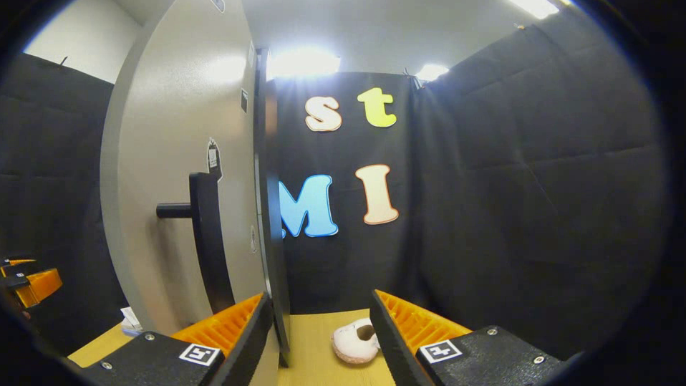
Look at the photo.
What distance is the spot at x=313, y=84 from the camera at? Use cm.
112.2 cm
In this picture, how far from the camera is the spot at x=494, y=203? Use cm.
69.1 cm
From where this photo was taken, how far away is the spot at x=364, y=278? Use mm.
910 mm
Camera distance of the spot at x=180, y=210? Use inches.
4.7 in
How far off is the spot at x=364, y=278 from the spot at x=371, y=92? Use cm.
106.6 cm
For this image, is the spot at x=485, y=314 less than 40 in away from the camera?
yes
